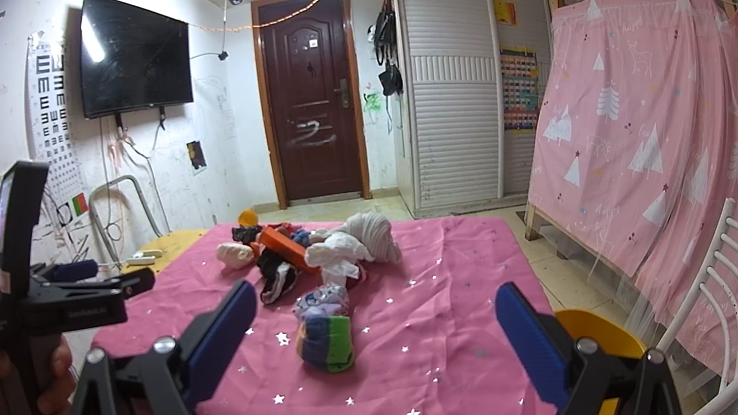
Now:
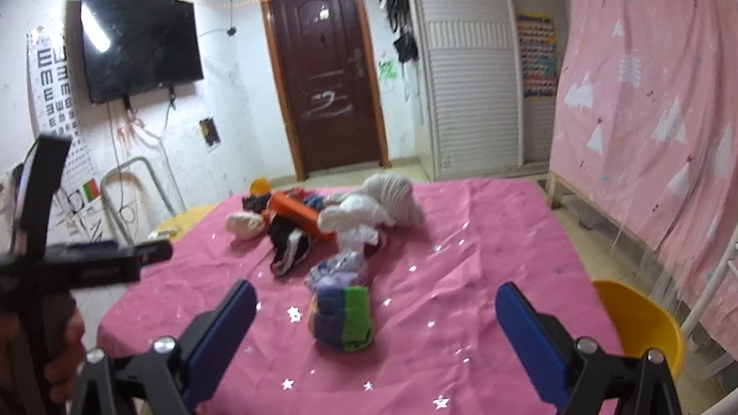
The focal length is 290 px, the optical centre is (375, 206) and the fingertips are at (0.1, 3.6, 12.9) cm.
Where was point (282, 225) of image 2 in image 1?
[271, 258]
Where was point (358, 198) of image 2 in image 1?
[341, 236]
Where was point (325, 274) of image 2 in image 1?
[311, 304]
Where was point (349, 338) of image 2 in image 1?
[332, 360]
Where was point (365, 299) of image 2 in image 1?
[347, 327]
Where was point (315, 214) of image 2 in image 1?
[302, 249]
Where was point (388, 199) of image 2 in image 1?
[368, 239]
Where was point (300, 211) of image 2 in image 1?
[288, 245]
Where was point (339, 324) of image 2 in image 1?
[324, 348]
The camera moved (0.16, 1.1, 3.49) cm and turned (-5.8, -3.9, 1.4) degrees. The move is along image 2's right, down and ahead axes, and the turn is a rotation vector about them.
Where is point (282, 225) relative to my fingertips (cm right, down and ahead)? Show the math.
Same point in image 1: (271, 258)
Lens distortion: too large to triangulate
Estimated depth ≈ 32.9 cm
Right of the camera ≈ -10.9 cm
Down from the camera ≈ 2.3 cm
Offset = (right, down, depth) − fingertips = (-10.9, 2.3, 32.9) − (0.1, 3.6, 12.9) = (-11.0, -1.3, 20.0) cm
If I closed now, would that point be between the fingertips? no
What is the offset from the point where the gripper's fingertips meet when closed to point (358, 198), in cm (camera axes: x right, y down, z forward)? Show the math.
Same point in image 1: (341, 236)
Lens distortion: small
Without the rotation = (341, 236) rotated by (5.8, 3.9, -1.4) degrees = (361, 207)
Shift in y = 207 − 198 = 9 px, too small to triangulate
Estimated depth ≈ 32.9 cm
Right of the camera = (x − centre x) × depth ÷ focal length = (358 − 375) × 32.9 ÷ 290 = -1.9 cm
Down from the camera = (y − centre y) × depth ÷ focal length = (198 − 206) × 32.9 ÷ 290 = -0.9 cm
Offset = (right, down, depth) − fingertips = (-1.9, -0.9, 32.9) − (0.1, 3.6, 12.9) = (-2.0, -4.5, 20.0) cm
If I closed now, would that point be between the fingertips? no
